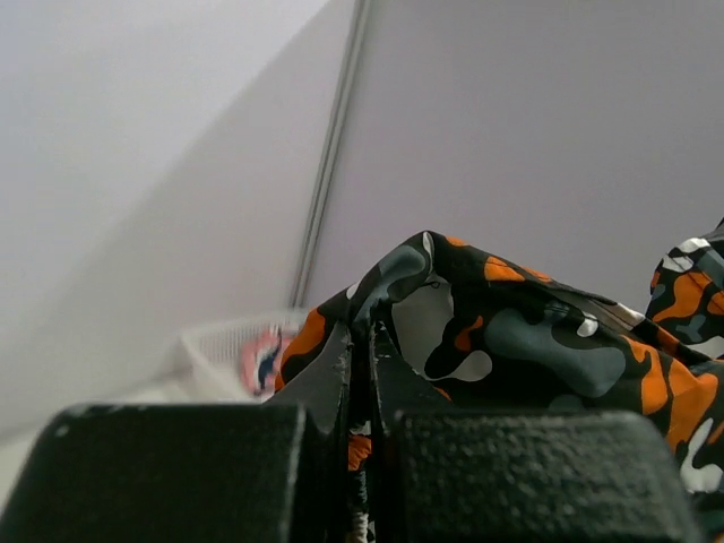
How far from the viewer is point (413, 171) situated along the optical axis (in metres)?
0.958

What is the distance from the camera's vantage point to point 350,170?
104.5cm

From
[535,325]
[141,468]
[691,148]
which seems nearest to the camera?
[141,468]

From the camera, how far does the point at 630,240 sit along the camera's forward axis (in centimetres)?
76.1

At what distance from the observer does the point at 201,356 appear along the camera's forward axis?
88.8cm

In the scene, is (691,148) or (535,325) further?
(691,148)

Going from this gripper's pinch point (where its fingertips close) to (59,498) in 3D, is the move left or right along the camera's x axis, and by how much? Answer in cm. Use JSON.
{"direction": "left", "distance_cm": 1.9}

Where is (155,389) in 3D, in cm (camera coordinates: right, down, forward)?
(-42.8, 24.7, 89.9)

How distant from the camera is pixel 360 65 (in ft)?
3.218

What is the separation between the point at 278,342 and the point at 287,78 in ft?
1.931

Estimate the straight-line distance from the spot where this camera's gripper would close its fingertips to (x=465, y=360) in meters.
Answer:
0.041

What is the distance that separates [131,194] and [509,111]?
68.4 cm

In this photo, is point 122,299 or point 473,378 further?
point 122,299

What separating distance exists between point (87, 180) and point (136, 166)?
7.6 centimetres

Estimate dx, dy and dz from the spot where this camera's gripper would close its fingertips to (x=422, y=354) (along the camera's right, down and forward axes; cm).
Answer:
(2.3, 1.2, 0.4)

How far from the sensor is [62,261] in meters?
0.653

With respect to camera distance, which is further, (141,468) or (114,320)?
(114,320)

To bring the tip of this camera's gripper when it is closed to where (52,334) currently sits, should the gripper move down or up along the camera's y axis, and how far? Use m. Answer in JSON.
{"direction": "down", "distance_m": 0.083}

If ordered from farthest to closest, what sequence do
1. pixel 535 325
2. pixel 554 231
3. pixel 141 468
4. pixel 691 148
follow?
1. pixel 554 231
2. pixel 691 148
3. pixel 535 325
4. pixel 141 468

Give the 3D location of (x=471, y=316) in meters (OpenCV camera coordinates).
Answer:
(0.038, 0.016, 0.153)

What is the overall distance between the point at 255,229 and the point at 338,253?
0.760ft

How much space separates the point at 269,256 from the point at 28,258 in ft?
1.615

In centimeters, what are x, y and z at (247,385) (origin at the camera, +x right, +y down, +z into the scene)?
(-25.7, 25.5, 97.2)

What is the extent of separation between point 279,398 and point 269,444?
2.02 inches

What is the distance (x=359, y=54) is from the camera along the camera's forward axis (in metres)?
0.980

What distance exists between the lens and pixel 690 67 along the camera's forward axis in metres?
0.682

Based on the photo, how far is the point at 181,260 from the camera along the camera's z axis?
832mm
